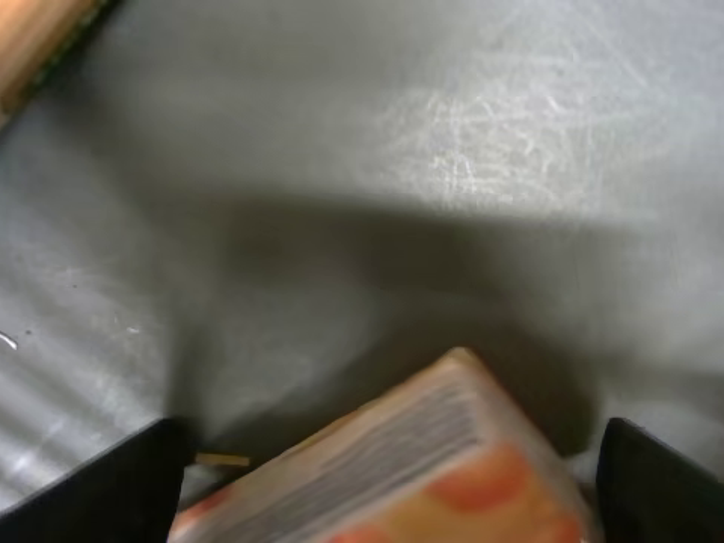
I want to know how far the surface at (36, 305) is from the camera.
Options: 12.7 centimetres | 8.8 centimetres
8.8 centimetres

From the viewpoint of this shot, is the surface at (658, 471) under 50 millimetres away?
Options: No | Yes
No

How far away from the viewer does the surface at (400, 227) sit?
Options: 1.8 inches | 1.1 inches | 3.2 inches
3.2 inches

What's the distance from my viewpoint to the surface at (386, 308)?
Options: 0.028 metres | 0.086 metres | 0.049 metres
0.086 metres

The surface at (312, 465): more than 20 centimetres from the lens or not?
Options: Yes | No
No

